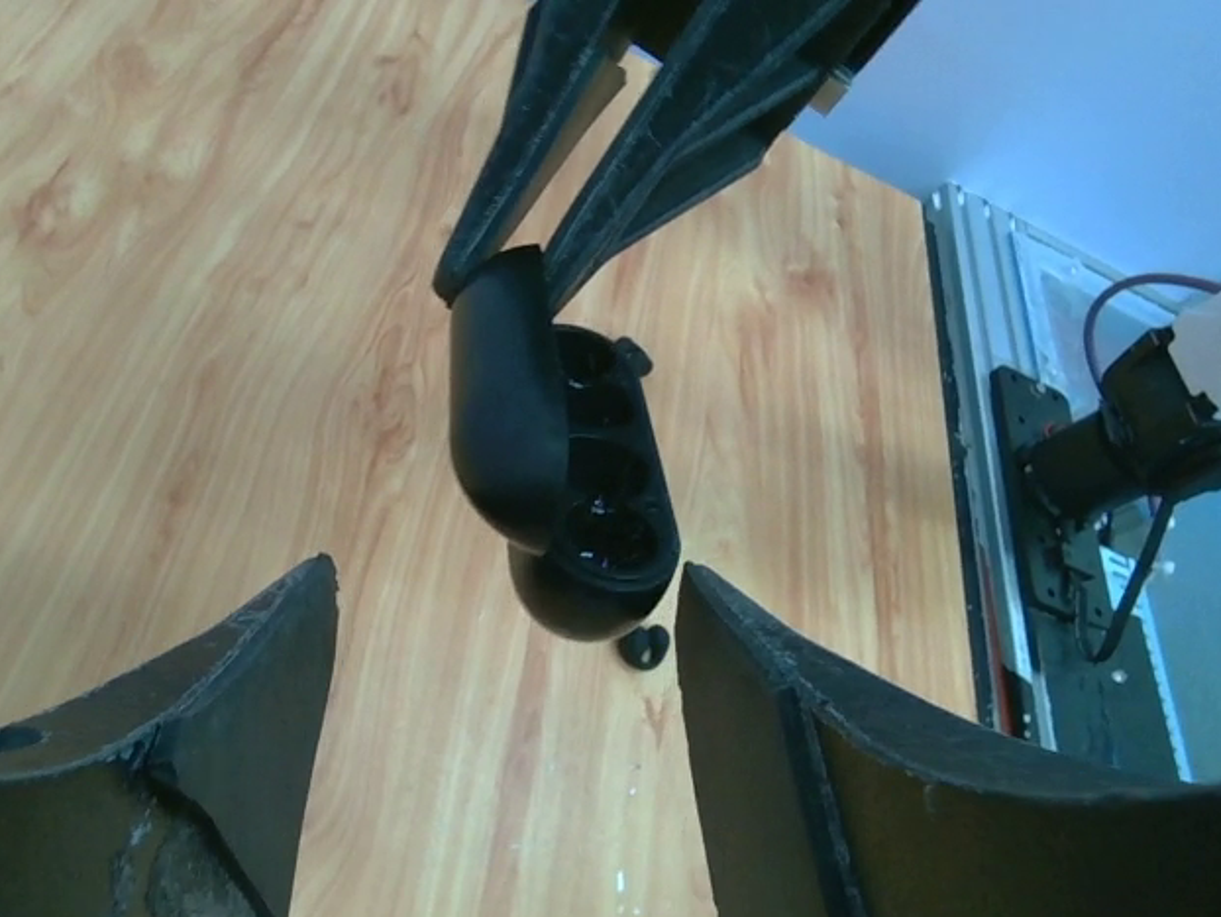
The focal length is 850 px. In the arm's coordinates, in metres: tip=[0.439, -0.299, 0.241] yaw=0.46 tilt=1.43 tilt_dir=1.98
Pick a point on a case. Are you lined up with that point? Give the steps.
Case: pixel (558, 474)
Going straight down, the gripper lands at: (505, 578)
Gap right in the picture ~ -0.004 m
Gap up in the picture ~ 0.000 m
Picture right, in the arm's axes = (cos(yaw), sin(yaw)) = (cos(0.46), sin(0.46)) = (0.896, 0.444)
Picture up, in the arm's axes = (-sin(yaw), cos(yaw)) = (-0.444, 0.896)
Move = gap right * picture right + gap up * picture up = -0.004 * (0.896, 0.444) + 0.000 * (-0.444, 0.896) = (-0.004, -0.002) m
Target = tip + move = (0.439, -0.299) + (-0.004, -0.002) = (0.435, -0.301) m
Length of the move = sqrt((-0.004)**2 + (-0.002)**2) = 0.004 m
Lined up (within 0.02 m)? 0.004 < 0.02, so yes
